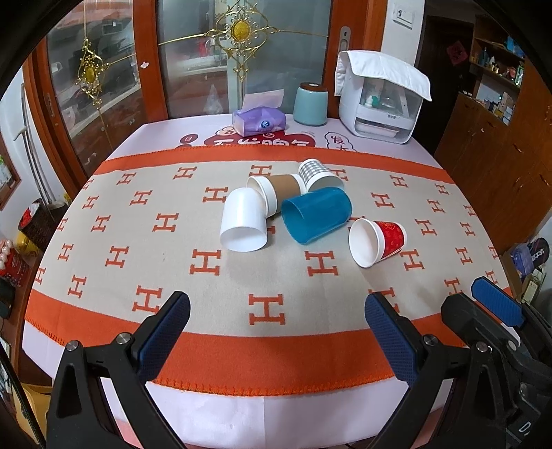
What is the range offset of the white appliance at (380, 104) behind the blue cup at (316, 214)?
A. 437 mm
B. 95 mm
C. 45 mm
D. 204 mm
D. 204 mm
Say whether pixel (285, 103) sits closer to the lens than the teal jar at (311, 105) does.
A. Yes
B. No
B. No
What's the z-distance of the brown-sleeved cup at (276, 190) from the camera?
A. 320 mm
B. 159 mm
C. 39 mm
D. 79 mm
A. 320 mm
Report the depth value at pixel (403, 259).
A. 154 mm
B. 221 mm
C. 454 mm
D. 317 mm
D. 317 mm
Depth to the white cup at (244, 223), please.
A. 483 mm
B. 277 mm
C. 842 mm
B. 277 mm
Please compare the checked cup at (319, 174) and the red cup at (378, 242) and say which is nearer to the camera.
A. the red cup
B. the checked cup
A. the red cup
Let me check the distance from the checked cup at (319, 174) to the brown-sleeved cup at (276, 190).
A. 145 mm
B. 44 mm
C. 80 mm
C. 80 mm
